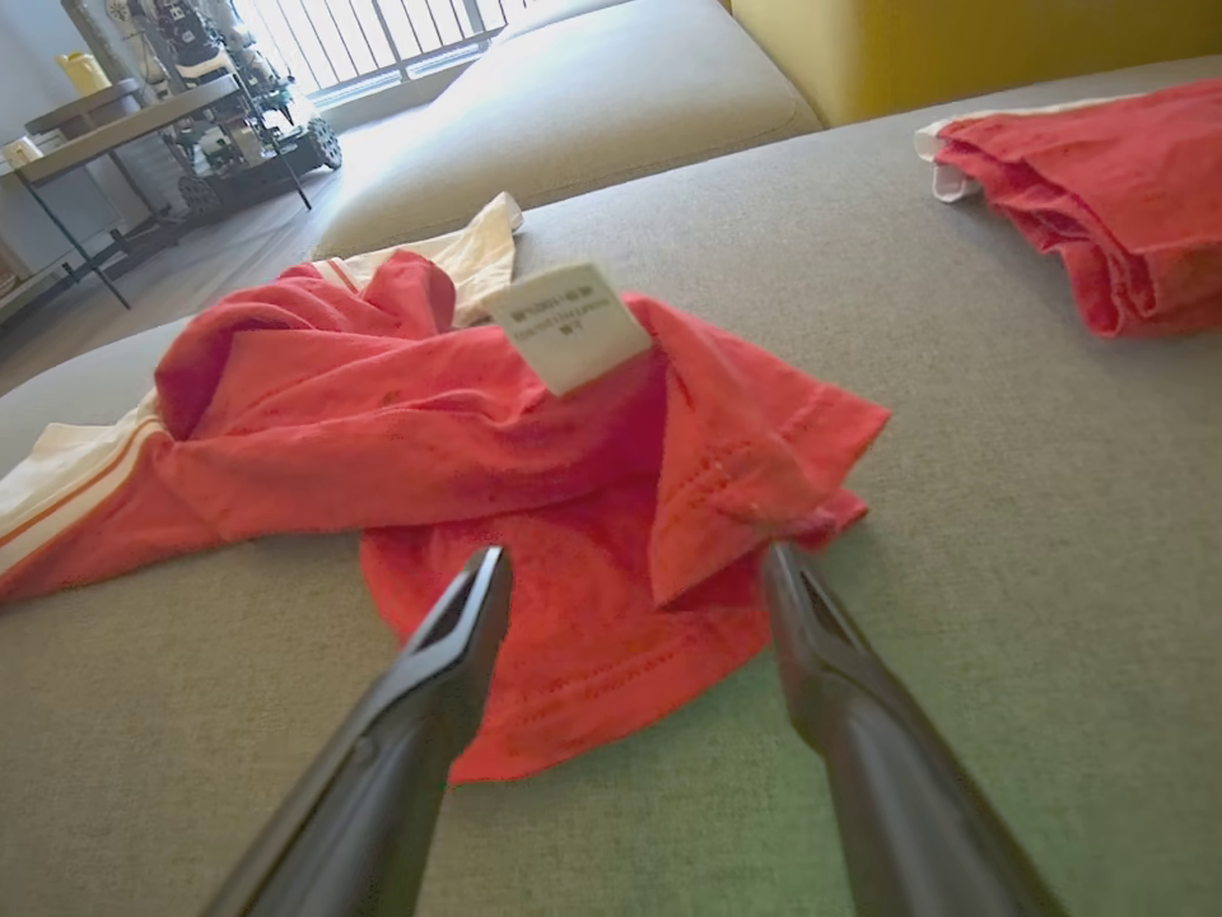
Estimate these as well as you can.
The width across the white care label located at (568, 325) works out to 25 mm.
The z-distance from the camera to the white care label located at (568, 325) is 139 mm.
